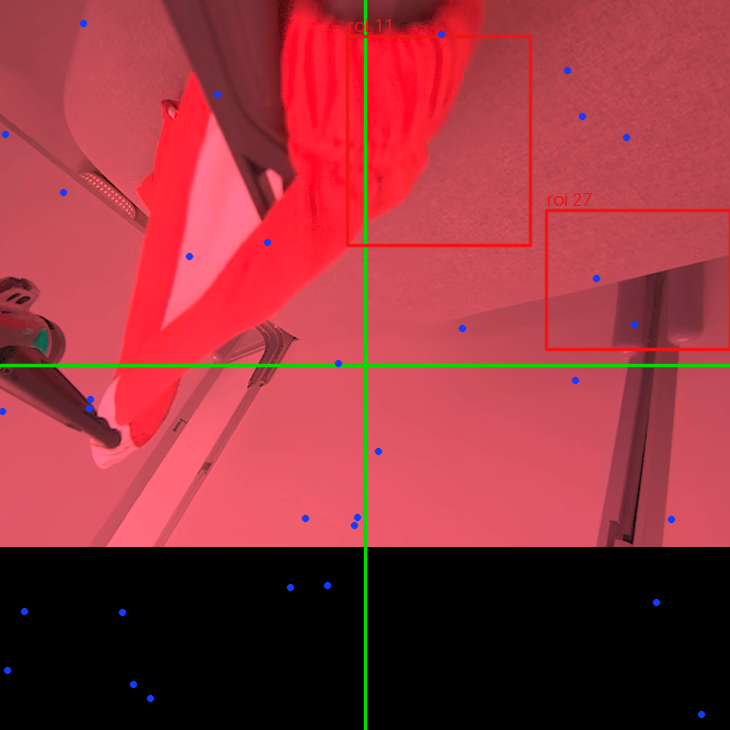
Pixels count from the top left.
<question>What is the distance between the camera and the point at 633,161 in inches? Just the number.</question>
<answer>12.8</answer>
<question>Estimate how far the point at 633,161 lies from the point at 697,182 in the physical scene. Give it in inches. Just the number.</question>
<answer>1.4</answer>
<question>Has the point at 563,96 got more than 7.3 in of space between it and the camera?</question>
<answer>Yep</answer>
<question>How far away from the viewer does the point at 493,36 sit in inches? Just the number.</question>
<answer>12.5</answer>
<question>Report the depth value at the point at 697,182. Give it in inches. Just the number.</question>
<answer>12.5</answer>
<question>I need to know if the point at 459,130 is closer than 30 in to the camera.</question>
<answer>Yep</answer>
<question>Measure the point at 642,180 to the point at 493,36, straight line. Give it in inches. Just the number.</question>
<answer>4.8</answer>
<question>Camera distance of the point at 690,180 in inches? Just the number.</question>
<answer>12.6</answer>
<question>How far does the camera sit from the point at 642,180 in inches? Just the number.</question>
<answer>13.0</answer>
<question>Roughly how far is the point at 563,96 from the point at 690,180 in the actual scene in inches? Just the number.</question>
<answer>3.4</answer>
